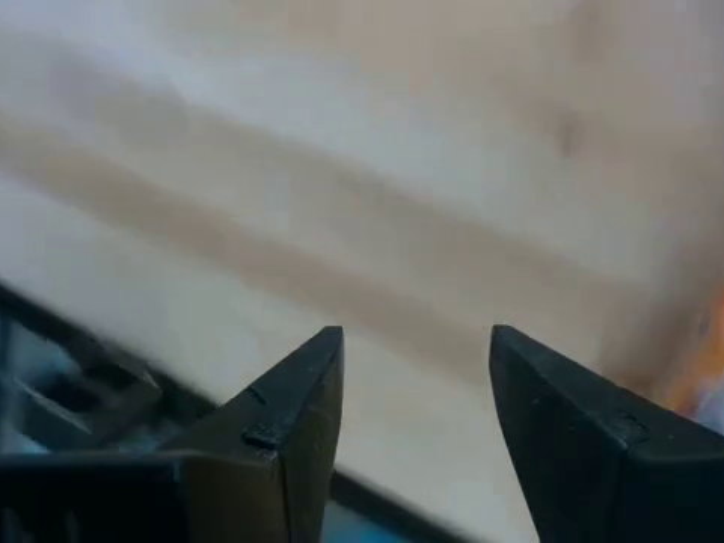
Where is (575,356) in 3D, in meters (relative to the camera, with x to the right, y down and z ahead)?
(0.088, 0.035, 0.198)

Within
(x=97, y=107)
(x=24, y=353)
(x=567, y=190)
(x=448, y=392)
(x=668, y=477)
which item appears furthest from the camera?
(x=24, y=353)

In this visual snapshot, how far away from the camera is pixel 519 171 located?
192 mm

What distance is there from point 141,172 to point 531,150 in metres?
0.189

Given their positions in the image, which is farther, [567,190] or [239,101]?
[239,101]

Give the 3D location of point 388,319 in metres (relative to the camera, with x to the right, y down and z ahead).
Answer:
(0.012, 0.022, 0.223)

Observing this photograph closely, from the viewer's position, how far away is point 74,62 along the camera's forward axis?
0.252 metres

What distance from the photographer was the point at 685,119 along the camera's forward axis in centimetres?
16.9

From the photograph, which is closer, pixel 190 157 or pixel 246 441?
pixel 246 441

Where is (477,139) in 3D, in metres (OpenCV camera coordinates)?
(0.046, -0.053, 0.195)

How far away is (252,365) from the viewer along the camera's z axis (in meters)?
0.253

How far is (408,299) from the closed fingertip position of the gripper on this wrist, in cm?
11.0

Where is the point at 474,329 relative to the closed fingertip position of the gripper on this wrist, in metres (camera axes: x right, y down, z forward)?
(0.034, 0.006, 0.102)

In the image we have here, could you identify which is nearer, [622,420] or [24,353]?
[622,420]

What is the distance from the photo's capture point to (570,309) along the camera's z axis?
0.195 meters

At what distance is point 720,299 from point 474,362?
9.7 centimetres

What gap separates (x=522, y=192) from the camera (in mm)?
193

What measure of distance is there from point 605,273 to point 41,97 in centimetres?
29.1

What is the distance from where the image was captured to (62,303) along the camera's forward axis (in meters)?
0.289

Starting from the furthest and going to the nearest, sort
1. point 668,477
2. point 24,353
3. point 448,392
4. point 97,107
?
point 24,353 → point 97,107 → point 448,392 → point 668,477

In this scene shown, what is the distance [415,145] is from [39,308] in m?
0.243

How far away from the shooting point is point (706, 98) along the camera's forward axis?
16.6 centimetres

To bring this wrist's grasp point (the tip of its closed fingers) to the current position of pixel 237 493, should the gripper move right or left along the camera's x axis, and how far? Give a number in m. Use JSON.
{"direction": "left", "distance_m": 0.027}

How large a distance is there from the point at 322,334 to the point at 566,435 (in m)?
0.050

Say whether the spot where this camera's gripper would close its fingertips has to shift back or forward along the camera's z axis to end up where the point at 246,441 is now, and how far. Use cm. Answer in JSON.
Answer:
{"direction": "back", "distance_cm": 4.7}

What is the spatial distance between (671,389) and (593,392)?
0.129m

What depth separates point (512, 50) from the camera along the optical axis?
7.25 inches
